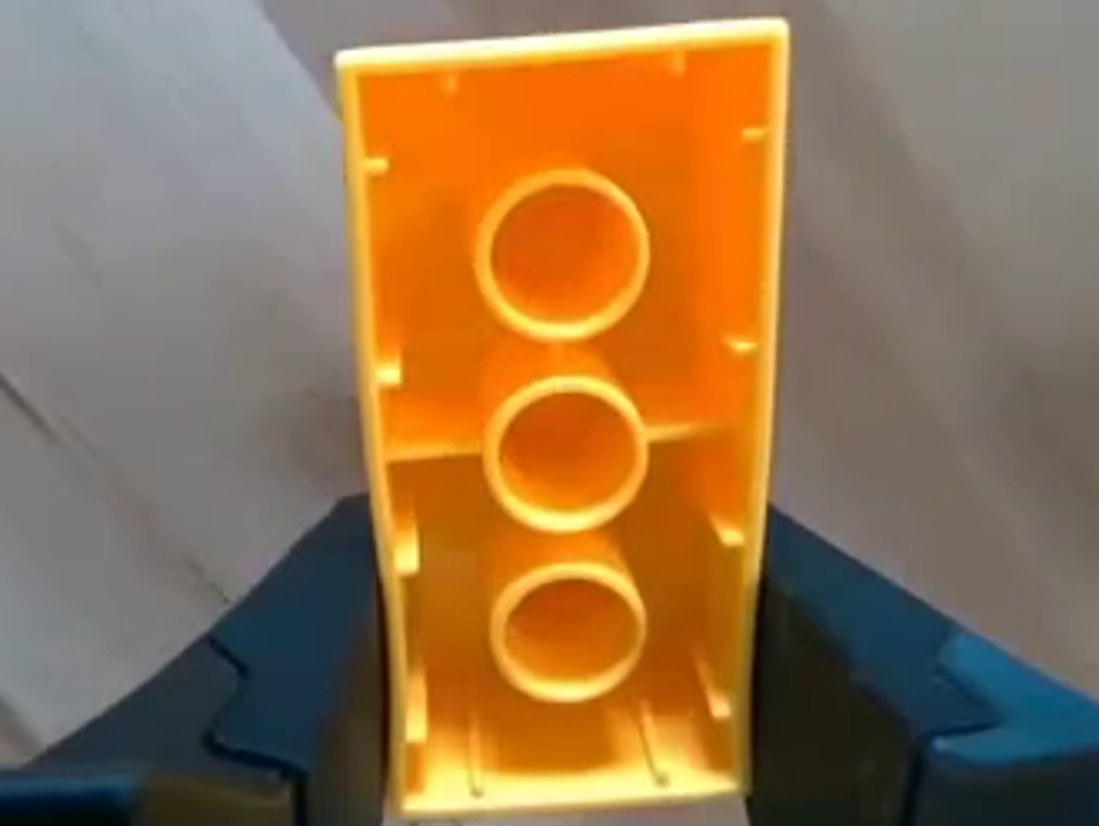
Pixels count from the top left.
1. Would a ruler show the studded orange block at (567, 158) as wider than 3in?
no
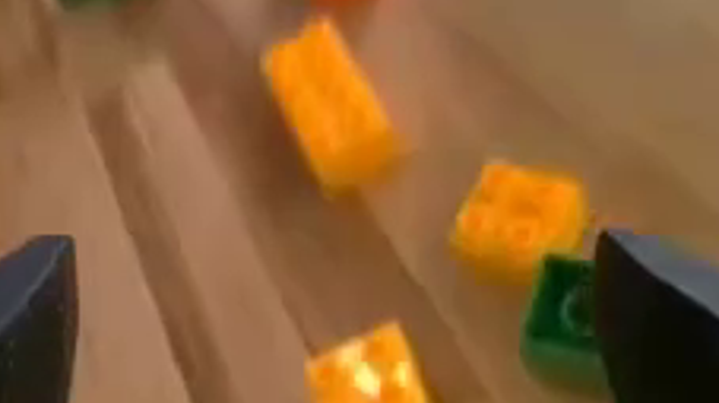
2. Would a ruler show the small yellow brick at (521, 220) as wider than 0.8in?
yes
